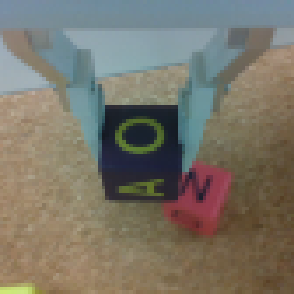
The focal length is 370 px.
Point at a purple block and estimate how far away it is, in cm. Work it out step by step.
Pixel: (141, 155)
Edge pixels: (103, 152), (180, 152)
Size in pixels = 180 - 103 = 77 px
Physical size: about 3.8 cm
Depth = focal length * physical size / size in pixels = 370 * 3.8 / 77 = 18.3 cm
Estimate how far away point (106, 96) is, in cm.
31.9
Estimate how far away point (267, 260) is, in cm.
23.6
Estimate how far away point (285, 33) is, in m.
0.329
